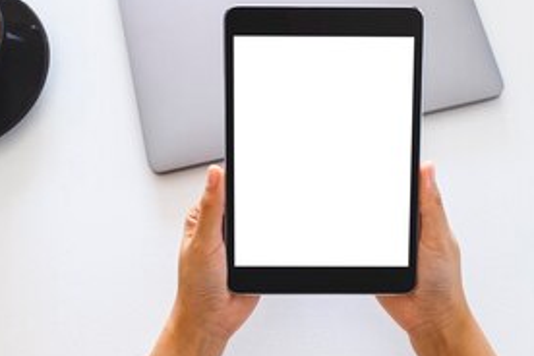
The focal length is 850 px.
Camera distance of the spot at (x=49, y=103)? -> 71.6 centimeters
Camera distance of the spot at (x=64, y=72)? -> 72.4 centimeters
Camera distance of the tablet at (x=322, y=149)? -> 62.6 centimeters
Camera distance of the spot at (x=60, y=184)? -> 70.0 centimeters
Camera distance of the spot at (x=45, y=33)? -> 72.3 centimeters
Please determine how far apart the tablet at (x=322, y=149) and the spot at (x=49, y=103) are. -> 24.9 centimeters
